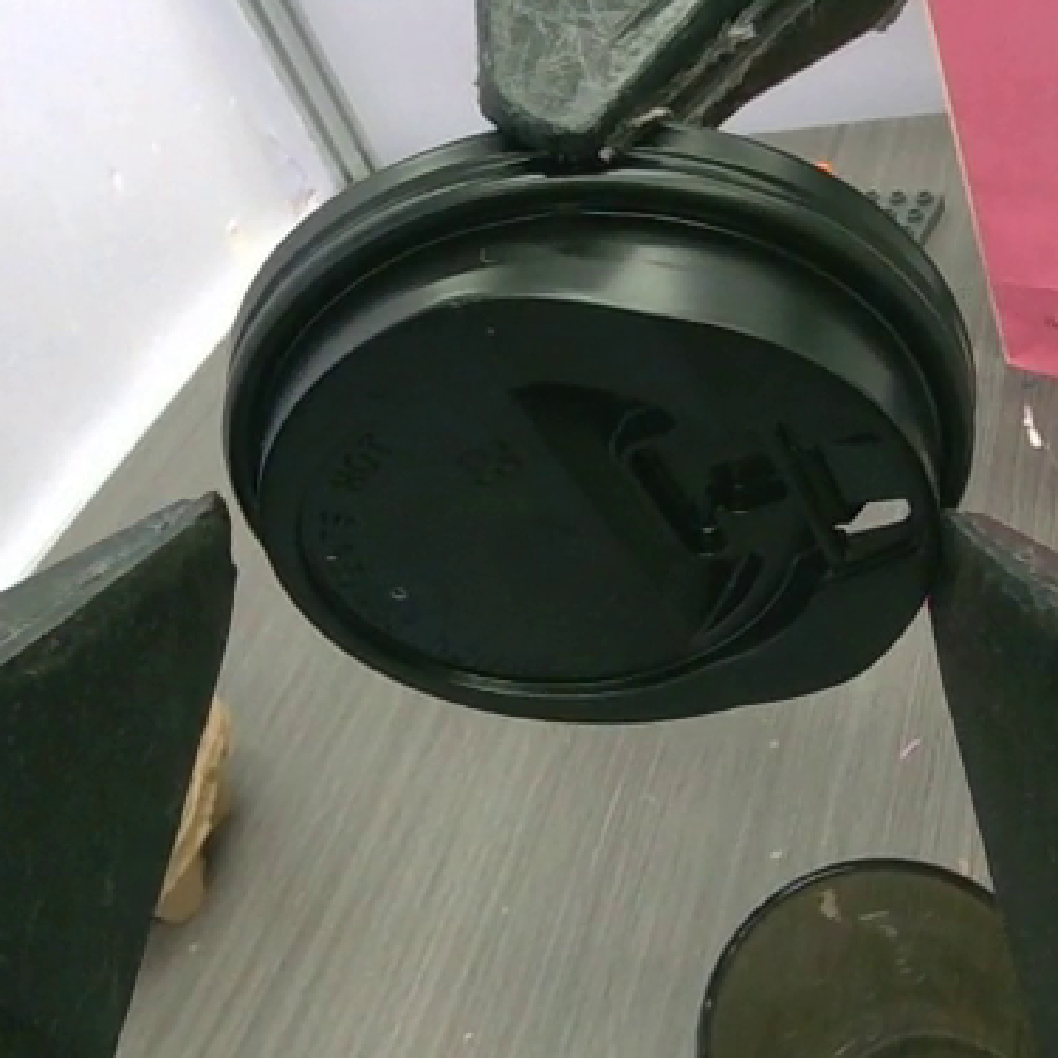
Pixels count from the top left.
1. How much jaw opening does the black lid at (605, 382) require? Tell me briefly.
The true width of the black lid at (605, 382) is 3.2 inches.
2. camera to the black lid at (605, 382) distance pls
Tell me briefly.
The estimated depth of the black lid at (605, 382) from the camera is 4.8 inches.
